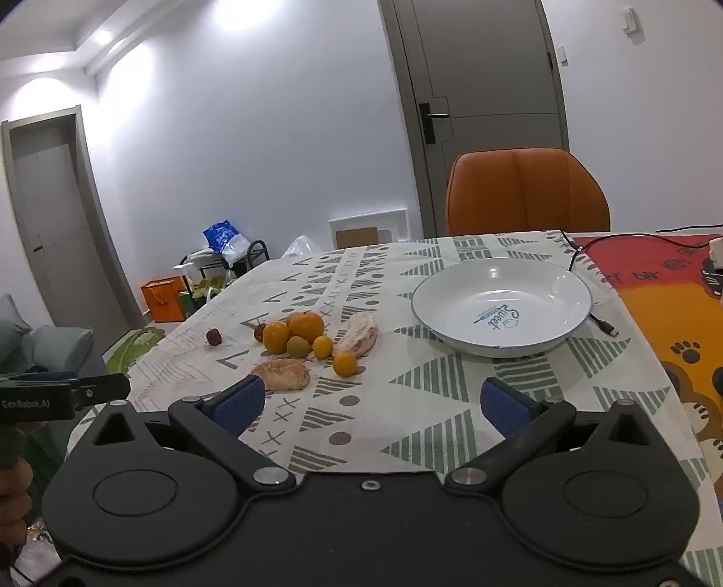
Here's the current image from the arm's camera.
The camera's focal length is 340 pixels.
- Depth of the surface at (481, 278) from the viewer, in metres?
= 0.431
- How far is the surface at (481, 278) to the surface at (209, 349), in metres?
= 0.389
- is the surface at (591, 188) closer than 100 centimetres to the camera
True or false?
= true
